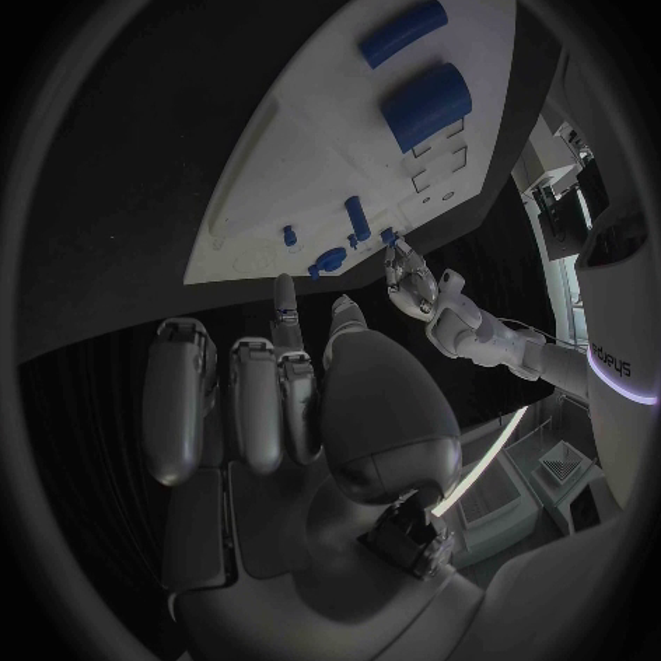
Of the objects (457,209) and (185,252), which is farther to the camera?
(457,209)

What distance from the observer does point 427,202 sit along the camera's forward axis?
0.256 meters

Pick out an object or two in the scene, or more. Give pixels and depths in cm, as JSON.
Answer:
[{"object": "board", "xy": [317, 177], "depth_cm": 13.4}]

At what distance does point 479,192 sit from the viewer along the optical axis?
10.99 inches

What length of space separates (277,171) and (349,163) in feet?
0.203

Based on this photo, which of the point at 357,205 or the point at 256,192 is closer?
the point at 256,192

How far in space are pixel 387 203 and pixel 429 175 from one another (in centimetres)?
7.7

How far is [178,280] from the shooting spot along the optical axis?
0.198m

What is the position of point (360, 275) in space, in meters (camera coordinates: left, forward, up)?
(-0.102, 0.623, 0.150)

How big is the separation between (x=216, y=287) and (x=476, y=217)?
2.339ft

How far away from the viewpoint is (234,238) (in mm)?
181

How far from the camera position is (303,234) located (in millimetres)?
215

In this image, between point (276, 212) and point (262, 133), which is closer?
point (262, 133)

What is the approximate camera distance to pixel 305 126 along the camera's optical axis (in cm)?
9.1

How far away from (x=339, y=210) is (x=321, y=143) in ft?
0.291

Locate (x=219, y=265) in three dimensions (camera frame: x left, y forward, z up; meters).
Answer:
(0.143, 0.212, 0.067)

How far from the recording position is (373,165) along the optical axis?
159mm

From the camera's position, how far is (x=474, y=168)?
0.633 feet
